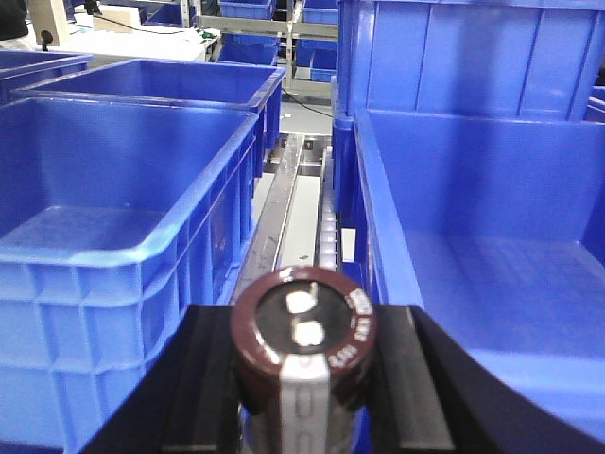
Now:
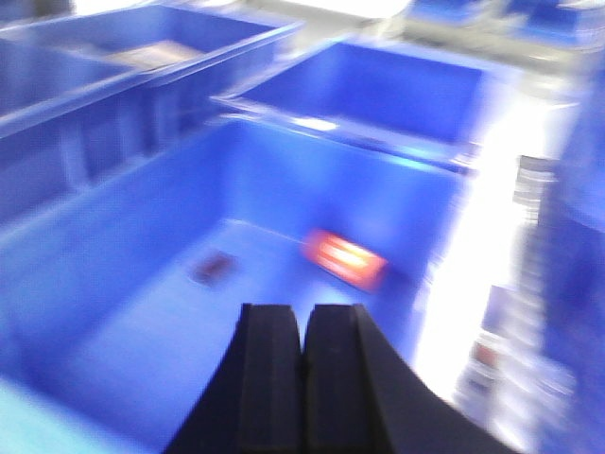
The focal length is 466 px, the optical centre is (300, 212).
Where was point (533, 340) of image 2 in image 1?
[331, 237]
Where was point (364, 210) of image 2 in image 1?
[175, 160]
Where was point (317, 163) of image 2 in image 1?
[122, 125]
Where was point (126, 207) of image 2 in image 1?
out of view
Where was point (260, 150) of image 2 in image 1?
[65, 125]
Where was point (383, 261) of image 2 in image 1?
hidden
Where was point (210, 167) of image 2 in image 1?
[13, 142]
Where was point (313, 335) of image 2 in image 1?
on the gripper
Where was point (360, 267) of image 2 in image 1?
hidden
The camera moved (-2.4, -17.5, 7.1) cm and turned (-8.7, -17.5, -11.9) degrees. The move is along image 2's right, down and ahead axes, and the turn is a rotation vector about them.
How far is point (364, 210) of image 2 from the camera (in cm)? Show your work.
Same point in image 1: (175, 160)
Lens distortion: small
Corrected for the turn = (175, 160) rotated by (8.7, 17.5, 11.9) degrees = (339, 79)
Shift in y = 79 - 210 = -131 px
Pixels from centre = 79 - 212 = -133 px
Depth = (focal length × move down - pixels from centre × move ahead) / shift = (466 × (-17.5) - (-133) × 7.1) / (-131) = (-8155 - (-944.3)) / (-131) = -7210.7 / (-131) = 55.0 cm
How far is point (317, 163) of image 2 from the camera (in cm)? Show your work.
Same point in image 1: (122, 125)
Lens distortion: small
Corrected for the turn = (122, 125) rotated by (8.7, 17.5, 11.9) degrees = (295, 36)
Shift in y = 36 - 163 = -127 px
Pixels from centre = 36 - 212 = -176 px
Depth = (focal length × move down - pixels from centre × move ahead) / shift = (466 × (-17.5) - (-176) × 7.1) / (-127) = (-8155 - (-1249.6)) / (-127) = -6905.4 / (-127) = 54.4 cm
